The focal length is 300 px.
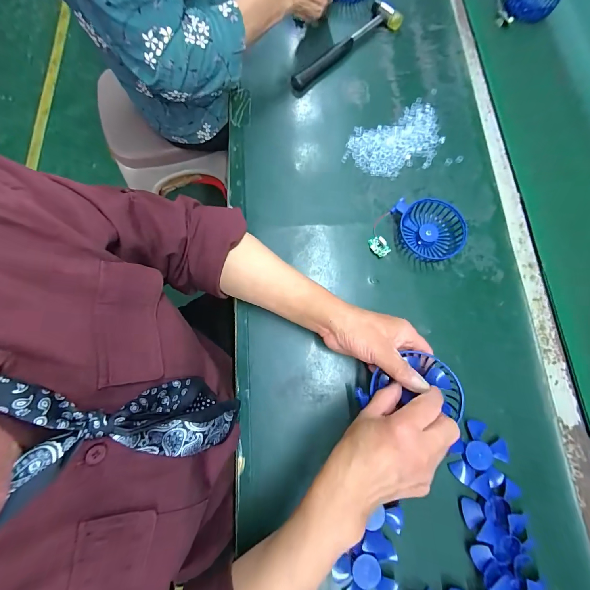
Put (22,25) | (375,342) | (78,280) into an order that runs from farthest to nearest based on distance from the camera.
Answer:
(22,25)
(375,342)
(78,280)

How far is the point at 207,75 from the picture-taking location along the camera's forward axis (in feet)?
1.379

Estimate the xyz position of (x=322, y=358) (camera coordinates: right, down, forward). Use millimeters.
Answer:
(37, 84, 398)

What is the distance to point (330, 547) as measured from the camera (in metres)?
0.264

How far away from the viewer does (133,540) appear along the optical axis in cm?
21.5

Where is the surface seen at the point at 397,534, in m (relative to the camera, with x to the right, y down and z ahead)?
(0.117, 0.270, 0.347)

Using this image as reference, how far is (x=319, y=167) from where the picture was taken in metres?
0.467

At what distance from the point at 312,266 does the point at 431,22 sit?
0.528 metres

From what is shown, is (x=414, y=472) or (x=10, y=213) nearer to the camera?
(x=10, y=213)

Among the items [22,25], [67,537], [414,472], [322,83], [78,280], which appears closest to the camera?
[67,537]

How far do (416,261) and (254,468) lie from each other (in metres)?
0.345

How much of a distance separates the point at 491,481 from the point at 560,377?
0.545ft

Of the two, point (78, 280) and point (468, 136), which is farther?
point (468, 136)

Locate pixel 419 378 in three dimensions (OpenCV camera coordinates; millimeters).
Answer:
(129, 86, 308)

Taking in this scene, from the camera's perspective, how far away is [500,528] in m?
0.339

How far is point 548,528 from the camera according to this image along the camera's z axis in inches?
14.18

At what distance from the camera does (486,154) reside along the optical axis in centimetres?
45.7

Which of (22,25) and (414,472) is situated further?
(22,25)

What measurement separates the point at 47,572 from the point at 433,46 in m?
0.796

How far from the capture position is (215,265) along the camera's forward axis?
37.3 centimetres

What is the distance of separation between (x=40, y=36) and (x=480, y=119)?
2152 millimetres

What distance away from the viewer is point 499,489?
0.353m

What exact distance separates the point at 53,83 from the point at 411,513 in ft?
6.469
